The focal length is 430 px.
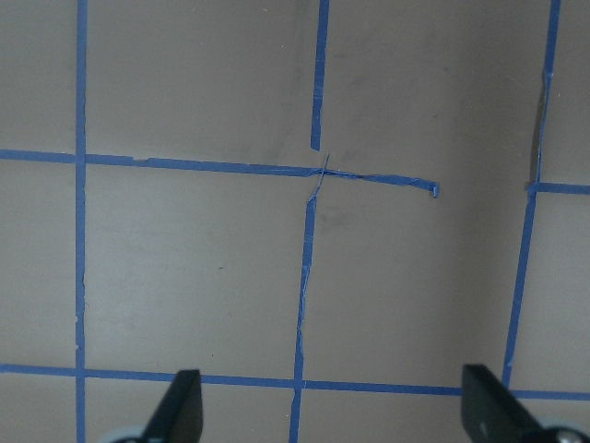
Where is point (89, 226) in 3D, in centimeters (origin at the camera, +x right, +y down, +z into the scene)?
(-22.1, 0.4, 45.8)

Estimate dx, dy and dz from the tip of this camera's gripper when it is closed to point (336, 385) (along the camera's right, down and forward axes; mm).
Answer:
(33, 127, 327)

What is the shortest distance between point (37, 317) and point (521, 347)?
1.779ft

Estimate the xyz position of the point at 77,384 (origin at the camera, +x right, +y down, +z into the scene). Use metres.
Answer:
(-0.246, 0.182, 0.481)

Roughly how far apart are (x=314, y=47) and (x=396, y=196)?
0.577 feet

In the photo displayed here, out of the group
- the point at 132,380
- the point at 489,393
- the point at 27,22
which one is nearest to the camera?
the point at 489,393

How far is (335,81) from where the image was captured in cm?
44.1

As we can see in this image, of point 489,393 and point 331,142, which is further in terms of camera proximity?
point 331,142

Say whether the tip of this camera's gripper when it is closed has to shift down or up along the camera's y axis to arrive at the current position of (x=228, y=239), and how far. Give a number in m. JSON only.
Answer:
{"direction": "up", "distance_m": 0.040}

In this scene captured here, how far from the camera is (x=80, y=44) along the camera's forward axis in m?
0.432

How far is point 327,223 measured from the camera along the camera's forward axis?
462 mm

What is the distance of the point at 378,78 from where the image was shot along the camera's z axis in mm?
442

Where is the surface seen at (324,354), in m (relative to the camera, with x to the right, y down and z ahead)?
(0.032, 0.148, 0.482)

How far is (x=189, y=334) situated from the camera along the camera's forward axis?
0.476 meters

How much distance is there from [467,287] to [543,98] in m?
0.215

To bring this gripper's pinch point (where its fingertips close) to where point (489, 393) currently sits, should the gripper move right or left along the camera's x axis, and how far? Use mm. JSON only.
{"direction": "right", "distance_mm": 44}

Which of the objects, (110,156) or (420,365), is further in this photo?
(420,365)

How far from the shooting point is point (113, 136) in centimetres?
44.5

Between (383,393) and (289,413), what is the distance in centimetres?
11.0

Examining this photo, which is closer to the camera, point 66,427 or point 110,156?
point 110,156

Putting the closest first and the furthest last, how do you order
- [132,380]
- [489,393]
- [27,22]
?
1. [489,393]
2. [27,22]
3. [132,380]

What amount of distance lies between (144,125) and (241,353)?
267 millimetres

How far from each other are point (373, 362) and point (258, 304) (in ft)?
0.480

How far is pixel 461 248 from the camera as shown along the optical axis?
468mm

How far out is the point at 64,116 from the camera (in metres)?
0.442

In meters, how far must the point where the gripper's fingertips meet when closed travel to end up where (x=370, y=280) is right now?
0.318

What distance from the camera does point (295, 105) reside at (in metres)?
0.444
